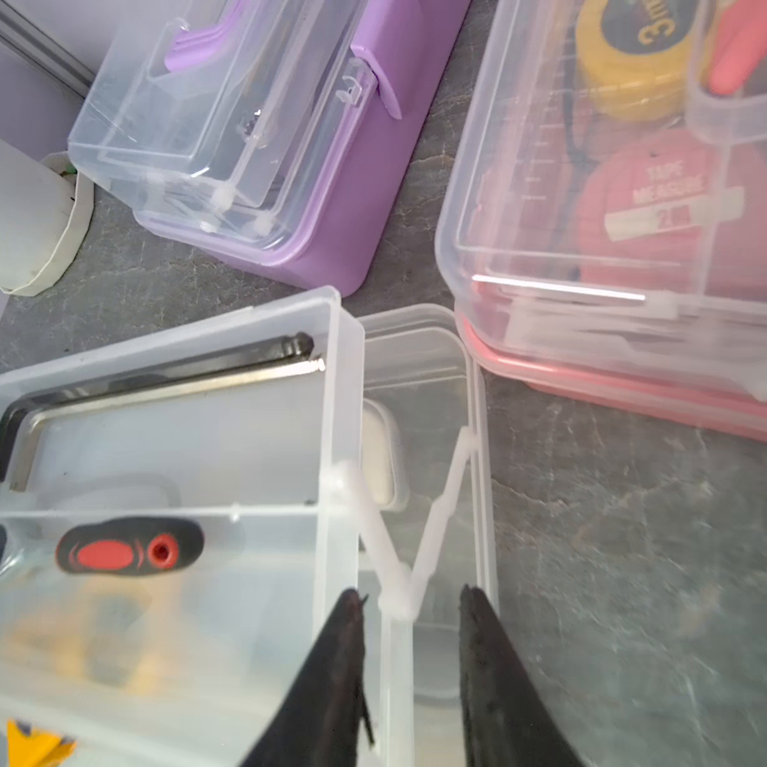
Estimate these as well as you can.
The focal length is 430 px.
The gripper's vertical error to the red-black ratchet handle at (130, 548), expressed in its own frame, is 26 millimetres down.
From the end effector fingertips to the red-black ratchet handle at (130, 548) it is 106 millimetres.
